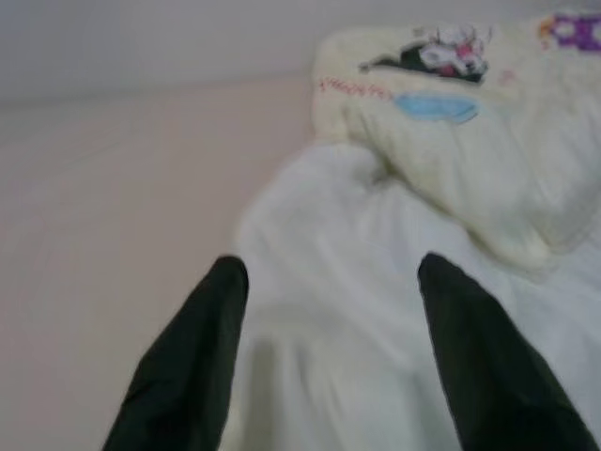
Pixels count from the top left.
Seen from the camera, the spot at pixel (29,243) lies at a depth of 45 cm.
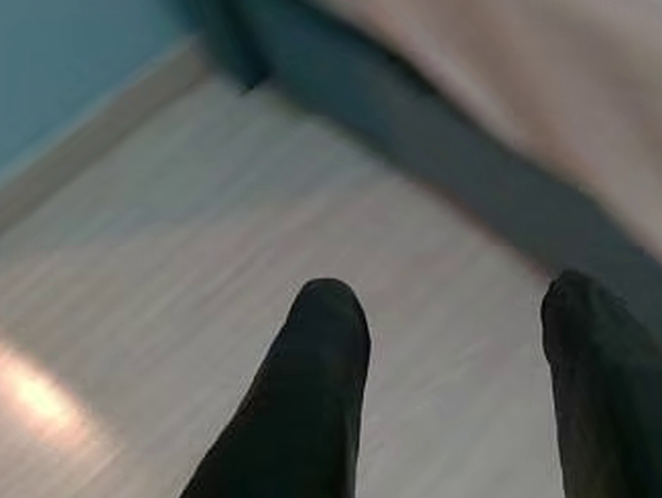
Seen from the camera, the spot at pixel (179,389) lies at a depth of 89 cm.
